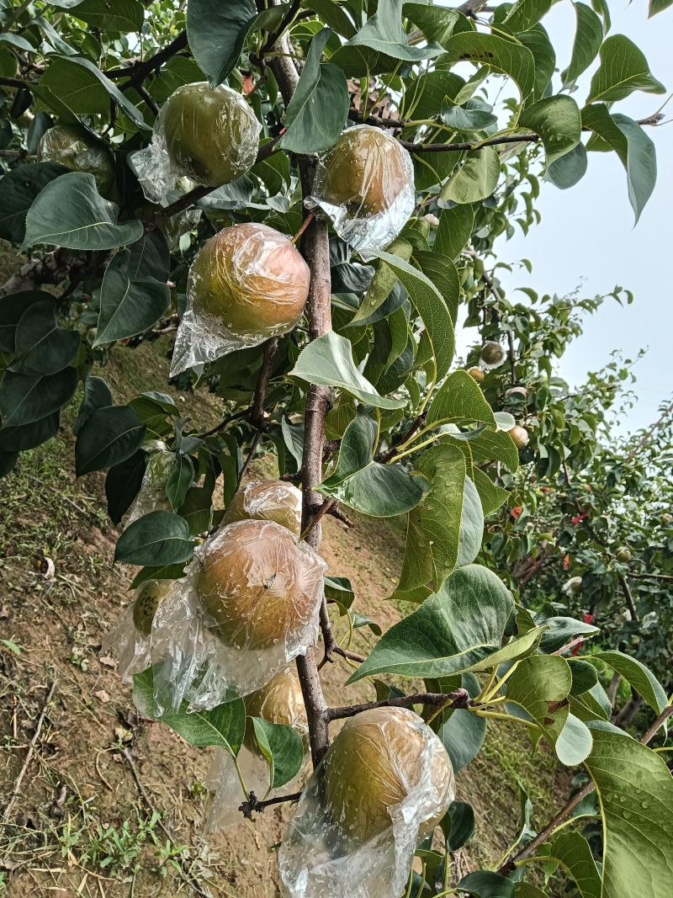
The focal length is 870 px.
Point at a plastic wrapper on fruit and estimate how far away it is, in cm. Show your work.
Pixel: (237, 616)
Edges: (160, 708), (298, 540)
Span in the image = √((298 − 160)² + (708 − 540)²) = 217 px
Physical span ≈ 13.7 cm
Depth = focal length × physical span ÷ span in the image = 870 × 13.7 ÷ 217 = 54.9 cm
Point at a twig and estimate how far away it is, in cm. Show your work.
Pixel: (406, 701)
Edges: (327, 712), (469, 696)
Span in the image = √((469 − 327)² + (712 − 696)²) = 143 px
Physical span ≈ 8.9 cm
Depth = focal length × physical span ÷ span in the image = 870 × 8.9 ÷ 143 = 54.1 cm
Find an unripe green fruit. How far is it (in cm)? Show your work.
Pixel: (381, 771)
Edges: (336, 820), (422, 725)
Span in the image = √((422 − 336)² + (820 − 725)²) = 128 px
Physical span ≈ 7.7 cm
Depth = focal length × physical span ÷ span in the image = 870 × 7.7 ÷ 128 = 52.3 cm
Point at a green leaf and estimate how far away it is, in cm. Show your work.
Pixel: (447, 629)
Edges: (348, 682), (508, 592)
Span in the image = √((508 − 348)² + (682 − 592)²) = 184 px
Physical span ≈ 11.5 cm
Depth = focal length × physical span ÷ span in the image = 870 × 11.5 ÷ 184 = 54.4 cm
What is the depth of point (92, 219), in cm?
62.6
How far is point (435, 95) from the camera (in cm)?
72.7
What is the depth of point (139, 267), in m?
0.724
